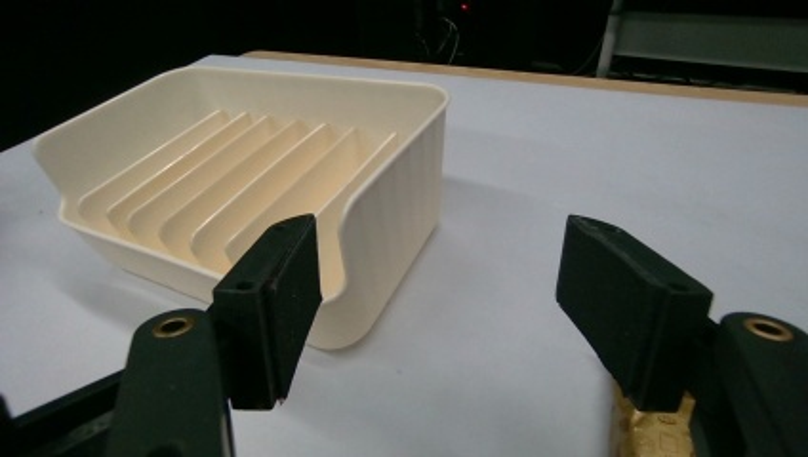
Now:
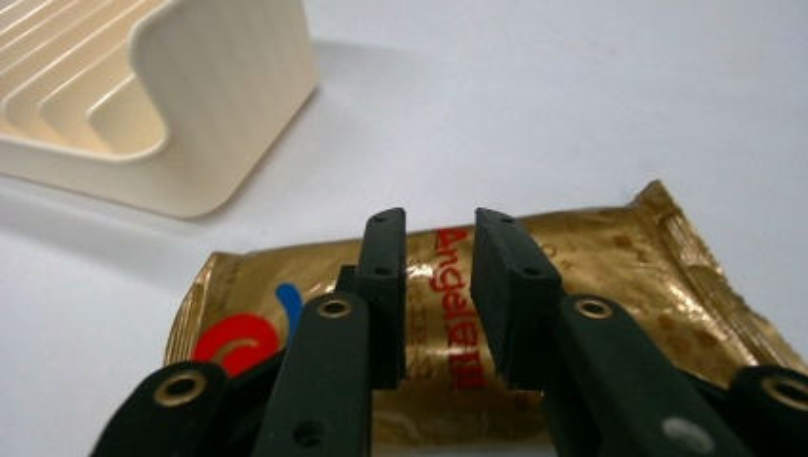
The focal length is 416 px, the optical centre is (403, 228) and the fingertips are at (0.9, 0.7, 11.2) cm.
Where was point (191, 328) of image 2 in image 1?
out of view
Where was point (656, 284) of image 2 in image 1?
out of view
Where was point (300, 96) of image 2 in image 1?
[426, 233]
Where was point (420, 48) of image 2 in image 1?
[529, 191]
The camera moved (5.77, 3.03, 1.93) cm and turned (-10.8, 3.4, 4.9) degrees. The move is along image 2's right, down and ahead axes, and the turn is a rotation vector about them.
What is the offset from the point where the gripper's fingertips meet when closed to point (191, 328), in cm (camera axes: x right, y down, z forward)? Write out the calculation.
Same point in image 1: out of view, so can't triangulate
Depth ≈ 13.8 cm
Right of the camera = (x − centre x) × depth ÷ focal length = (191 − 403) × 13.8 ÷ 416 = -7.0 cm
Down from the camera = (y − centre y) × depth ÷ focal length = (328 − 228) × 13.8 ÷ 416 = 3.3 cm
From the fingertips = (right, down, depth) − fingertips = (-7.0, 3.3, 13.8) − (0.9, 0.7, 11.2) = (-7.9, 2.6, 2.6) cm
Would the fingertips close on that exact spot? no
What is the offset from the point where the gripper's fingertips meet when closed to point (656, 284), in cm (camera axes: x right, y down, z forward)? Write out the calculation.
Same point in image 1: out of view, so can't triangulate
Depth ≈ 13.1 cm
Right of the camera = (x − centre x) × depth ÷ focal length = (656 − 403) × 13.1 ÷ 416 = 8.0 cm
Down from the camera = (y − centre y) × depth ÷ focal length = (284 − 228) × 13.1 ÷ 416 = 1.8 cm
From the fingertips = (right, down, depth) − fingertips = (8.0, 1.8, 13.1) − (0.9, 0.7, 11.2) = (7.1, 1.1, 1.9) cm
Would the fingertips close on that exact spot? no
